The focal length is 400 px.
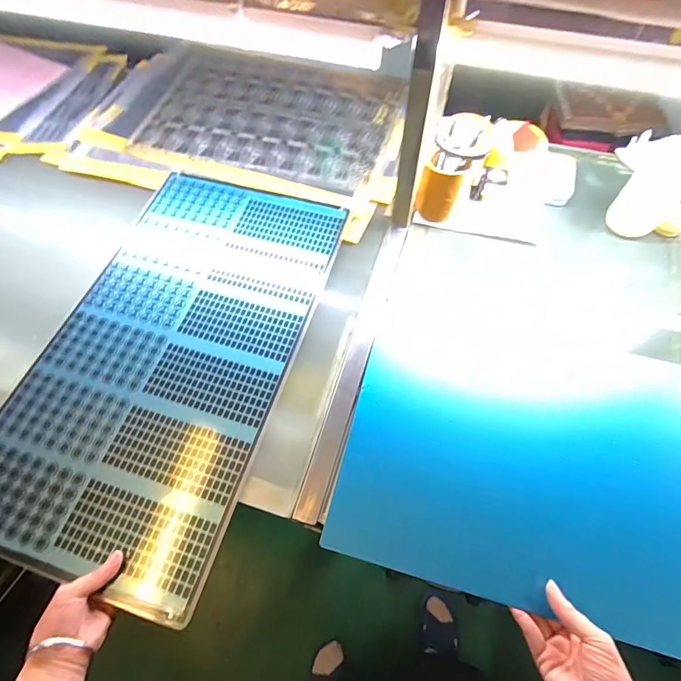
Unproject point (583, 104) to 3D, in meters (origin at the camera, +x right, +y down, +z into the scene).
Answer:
(0.783, -0.762, 1.294)

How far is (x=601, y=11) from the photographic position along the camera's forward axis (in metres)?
0.46

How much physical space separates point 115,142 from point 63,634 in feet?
2.65

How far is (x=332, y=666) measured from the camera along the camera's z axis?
40.02 inches

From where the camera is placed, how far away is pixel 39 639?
1.305 ft

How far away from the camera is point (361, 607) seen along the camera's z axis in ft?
3.69

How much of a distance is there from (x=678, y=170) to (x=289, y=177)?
0.61 m

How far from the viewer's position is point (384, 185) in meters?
0.73

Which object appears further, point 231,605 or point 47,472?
point 231,605

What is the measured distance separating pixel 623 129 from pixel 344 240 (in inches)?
45.25

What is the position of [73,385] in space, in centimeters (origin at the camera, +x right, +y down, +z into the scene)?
(-37.0, 6.3, 55.7)

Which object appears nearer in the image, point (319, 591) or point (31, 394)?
point (31, 394)

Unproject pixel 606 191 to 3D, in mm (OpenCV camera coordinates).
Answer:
(488, -274, 737)

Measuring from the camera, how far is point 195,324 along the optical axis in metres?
0.61

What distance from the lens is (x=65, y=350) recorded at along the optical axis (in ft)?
1.91

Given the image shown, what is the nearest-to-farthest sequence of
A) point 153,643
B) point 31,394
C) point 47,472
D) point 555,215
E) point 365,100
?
point 47,472
point 31,394
point 555,215
point 365,100
point 153,643

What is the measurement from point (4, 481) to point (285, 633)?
92.9 centimetres

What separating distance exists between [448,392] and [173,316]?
21.29 inches

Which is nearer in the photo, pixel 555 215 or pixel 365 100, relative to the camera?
pixel 555 215

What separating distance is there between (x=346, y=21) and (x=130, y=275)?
47.1cm

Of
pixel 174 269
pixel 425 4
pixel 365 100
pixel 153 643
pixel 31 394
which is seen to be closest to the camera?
pixel 425 4

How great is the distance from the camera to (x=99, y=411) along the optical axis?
0.54m

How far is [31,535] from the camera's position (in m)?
0.47
